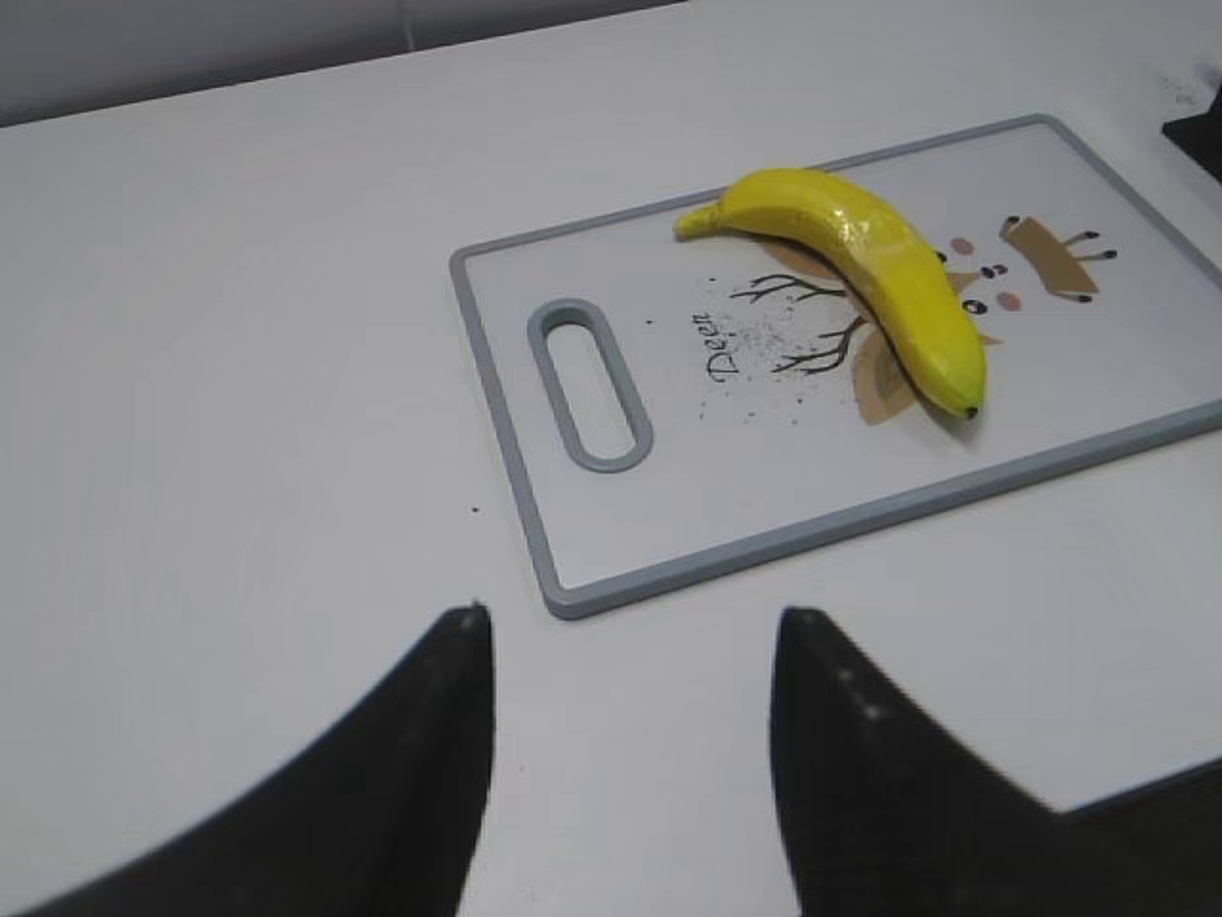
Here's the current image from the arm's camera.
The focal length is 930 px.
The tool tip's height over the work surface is 224mm.
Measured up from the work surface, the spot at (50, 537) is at 0mm.
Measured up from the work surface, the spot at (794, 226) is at 21mm.
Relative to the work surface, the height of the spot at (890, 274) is 33mm.
